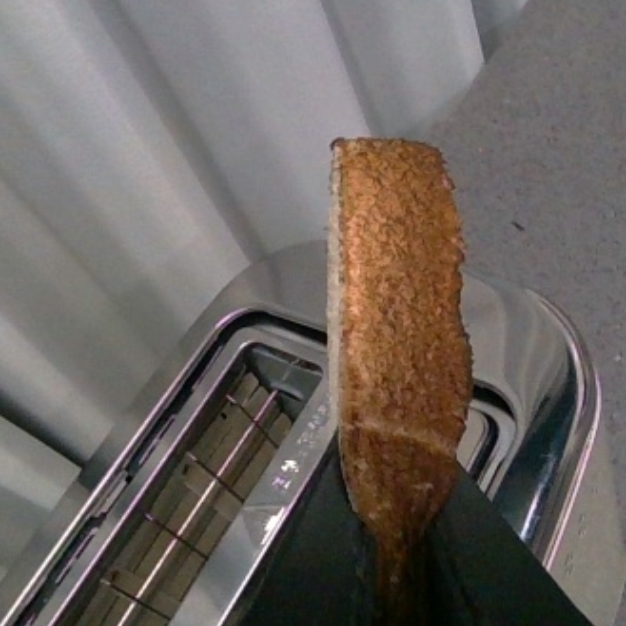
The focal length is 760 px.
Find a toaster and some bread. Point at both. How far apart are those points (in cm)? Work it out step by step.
Toaster: pixel (120, 592), depth ≈ 24.7 cm
Bread: pixel (396, 335), depth ≈ 8.5 cm
Offset in the image plane ≈ 12.1 cm
Depth offset = 24.7 - 8.5 = 16.2 cm
Total distance = sqrt(offset in the image plane^2 + depth offset^2) = sqrt(12.1^2 + 16.2^2) = 20.2 cm
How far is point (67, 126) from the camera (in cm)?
37.5
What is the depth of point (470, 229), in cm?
51.3
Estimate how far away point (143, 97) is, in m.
0.393
